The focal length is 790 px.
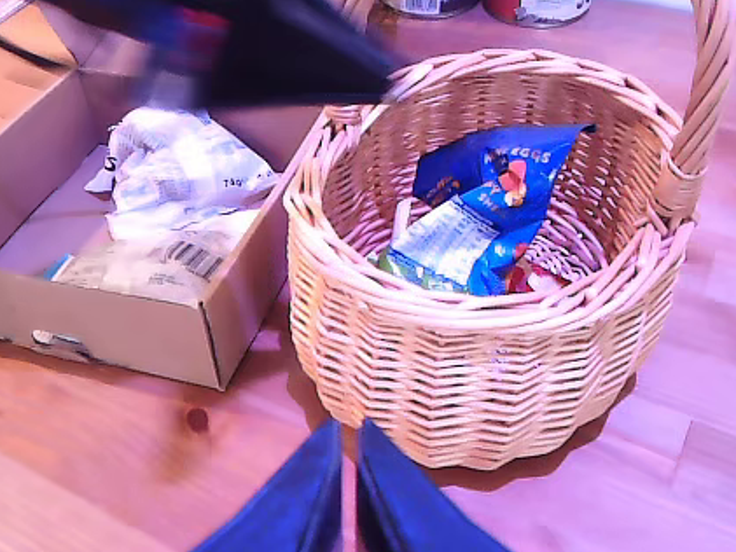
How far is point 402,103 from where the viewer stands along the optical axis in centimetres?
43.6

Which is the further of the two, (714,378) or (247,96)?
(714,378)

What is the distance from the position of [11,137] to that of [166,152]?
98 mm

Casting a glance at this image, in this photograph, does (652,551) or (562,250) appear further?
(562,250)

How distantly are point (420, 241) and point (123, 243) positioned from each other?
198mm

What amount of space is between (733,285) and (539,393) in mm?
215

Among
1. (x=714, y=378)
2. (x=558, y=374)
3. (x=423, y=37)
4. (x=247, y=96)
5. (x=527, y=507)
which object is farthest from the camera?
(x=423, y=37)

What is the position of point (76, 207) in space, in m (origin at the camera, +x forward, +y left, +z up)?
(0.546, 0.204, 0.048)

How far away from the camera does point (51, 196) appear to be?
0.555 m

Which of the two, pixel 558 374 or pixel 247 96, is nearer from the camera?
pixel 247 96

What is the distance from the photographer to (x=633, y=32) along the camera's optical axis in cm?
72.9

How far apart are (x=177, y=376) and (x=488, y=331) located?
0.200 metres

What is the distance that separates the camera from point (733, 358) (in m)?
0.443

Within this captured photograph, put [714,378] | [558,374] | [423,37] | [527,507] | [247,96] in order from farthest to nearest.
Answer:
[423,37] → [714,378] → [527,507] → [558,374] → [247,96]

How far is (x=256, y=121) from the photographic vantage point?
1.795 feet

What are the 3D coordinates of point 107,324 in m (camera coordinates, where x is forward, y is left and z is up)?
(0.410, 0.137, -0.025)

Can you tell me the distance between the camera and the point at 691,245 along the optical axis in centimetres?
51.4

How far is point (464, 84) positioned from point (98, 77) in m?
0.273

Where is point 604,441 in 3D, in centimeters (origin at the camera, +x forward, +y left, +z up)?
(40.4, -11.9, -8.3)

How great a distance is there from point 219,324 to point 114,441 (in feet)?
0.277

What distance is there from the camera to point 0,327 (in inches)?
17.45

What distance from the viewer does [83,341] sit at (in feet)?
1.410

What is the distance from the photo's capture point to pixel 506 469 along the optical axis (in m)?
0.393
